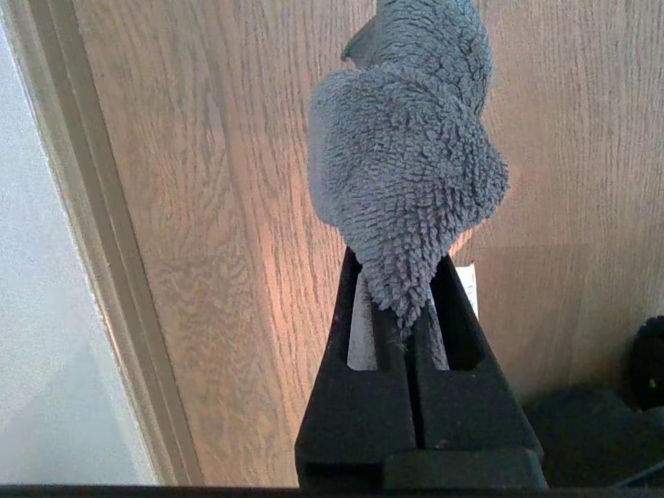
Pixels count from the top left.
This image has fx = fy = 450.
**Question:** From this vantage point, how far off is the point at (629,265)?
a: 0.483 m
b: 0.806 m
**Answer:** a

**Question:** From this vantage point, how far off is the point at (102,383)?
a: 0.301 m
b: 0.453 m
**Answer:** b

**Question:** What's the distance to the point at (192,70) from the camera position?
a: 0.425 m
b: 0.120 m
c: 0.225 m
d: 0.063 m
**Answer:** a

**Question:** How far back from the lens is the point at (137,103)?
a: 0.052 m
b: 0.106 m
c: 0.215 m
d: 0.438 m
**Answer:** d

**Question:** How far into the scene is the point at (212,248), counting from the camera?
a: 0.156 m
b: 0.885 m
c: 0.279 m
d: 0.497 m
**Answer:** d

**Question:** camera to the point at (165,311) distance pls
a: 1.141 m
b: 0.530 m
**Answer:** b

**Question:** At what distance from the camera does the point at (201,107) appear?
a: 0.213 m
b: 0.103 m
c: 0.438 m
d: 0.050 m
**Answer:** c

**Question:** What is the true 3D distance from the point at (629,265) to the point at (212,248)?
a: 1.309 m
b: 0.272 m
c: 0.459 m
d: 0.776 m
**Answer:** c

